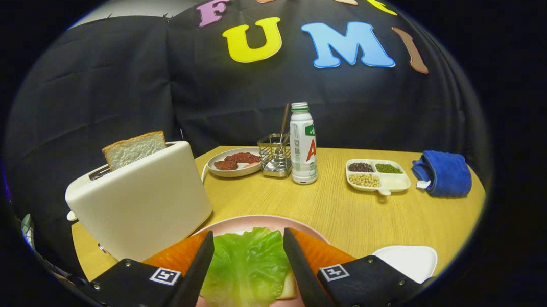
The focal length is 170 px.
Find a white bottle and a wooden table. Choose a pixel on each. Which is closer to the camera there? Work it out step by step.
White bottle: at (303, 144), depth ≈ 33.1 cm
Wooden table: at (356, 215), depth ≈ 23.3 cm
Compare the depths: 23.3 < 33.1
Closer to the camera: wooden table
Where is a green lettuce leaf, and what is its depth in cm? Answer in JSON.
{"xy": [246, 269], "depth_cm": 14.8}
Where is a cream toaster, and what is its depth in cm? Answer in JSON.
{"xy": [141, 200], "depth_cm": 17.8}
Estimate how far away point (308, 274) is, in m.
0.070
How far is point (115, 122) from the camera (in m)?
0.685
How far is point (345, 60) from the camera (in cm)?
44.9
